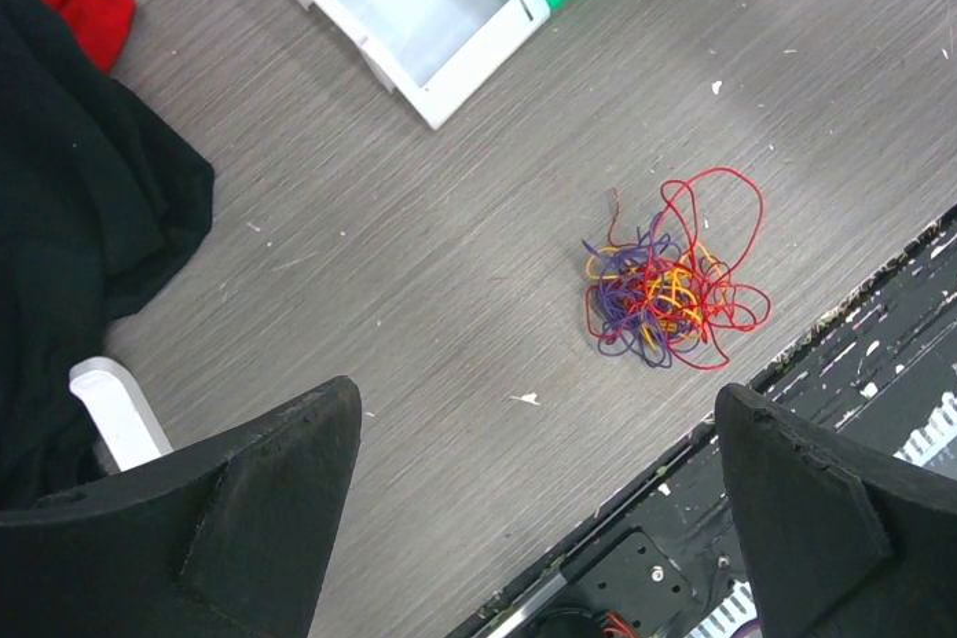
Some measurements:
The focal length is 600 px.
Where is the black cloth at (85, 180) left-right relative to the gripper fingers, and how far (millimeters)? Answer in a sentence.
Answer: In the left-right direction, the black cloth at (85, 180) is displaced from the claw by 280 mm to the left.
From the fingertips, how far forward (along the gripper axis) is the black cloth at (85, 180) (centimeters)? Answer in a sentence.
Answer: The approach-axis offset between the TCP and the black cloth at (85, 180) is 21.4 cm.
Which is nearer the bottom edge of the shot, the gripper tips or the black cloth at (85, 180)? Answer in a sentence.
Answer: The gripper tips are nearer the bottom of the shot than the black cloth at (85, 180).
